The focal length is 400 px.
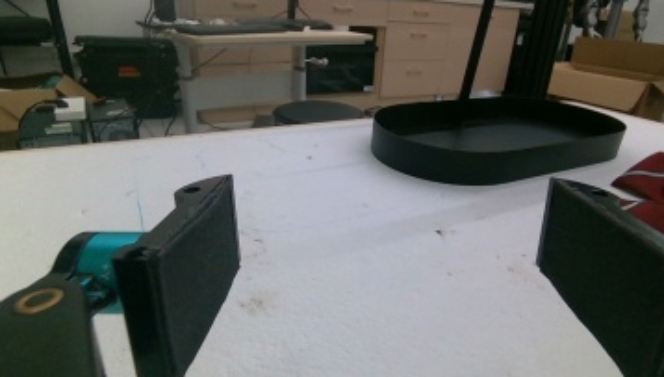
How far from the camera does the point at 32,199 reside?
0.955 feet

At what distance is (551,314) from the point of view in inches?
7.78

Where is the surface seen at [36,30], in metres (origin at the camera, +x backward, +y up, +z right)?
(-2.413, 0.931, -1.740)

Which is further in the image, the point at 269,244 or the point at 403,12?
the point at 403,12

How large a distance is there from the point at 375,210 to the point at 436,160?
8.0 cm

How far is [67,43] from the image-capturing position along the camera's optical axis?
247.4 cm

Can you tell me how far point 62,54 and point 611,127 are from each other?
286.3 cm

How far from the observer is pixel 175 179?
1.095ft

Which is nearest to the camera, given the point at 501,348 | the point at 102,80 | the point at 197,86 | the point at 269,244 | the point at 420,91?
the point at 501,348

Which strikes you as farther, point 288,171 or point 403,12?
point 403,12

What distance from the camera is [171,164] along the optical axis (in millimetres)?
365

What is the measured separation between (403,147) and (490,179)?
8.0cm

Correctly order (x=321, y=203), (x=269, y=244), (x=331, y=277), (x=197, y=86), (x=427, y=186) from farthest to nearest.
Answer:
(x=197, y=86), (x=427, y=186), (x=321, y=203), (x=269, y=244), (x=331, y=277)

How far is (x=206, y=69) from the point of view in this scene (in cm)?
189.5

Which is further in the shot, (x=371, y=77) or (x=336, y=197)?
(x=371, y=77)

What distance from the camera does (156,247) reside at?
0.217 feet

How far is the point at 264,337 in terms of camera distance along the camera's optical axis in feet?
0.585

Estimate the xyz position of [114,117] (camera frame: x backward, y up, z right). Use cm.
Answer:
(-159.4, 27.5, -84.7)

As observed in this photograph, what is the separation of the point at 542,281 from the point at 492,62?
120.93 inches

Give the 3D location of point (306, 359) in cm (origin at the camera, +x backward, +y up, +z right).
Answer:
(-16.8, -7.1, -1.0)

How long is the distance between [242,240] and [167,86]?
95.35 inches

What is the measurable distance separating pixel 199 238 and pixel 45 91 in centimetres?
236.9

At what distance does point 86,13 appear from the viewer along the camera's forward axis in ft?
8.394
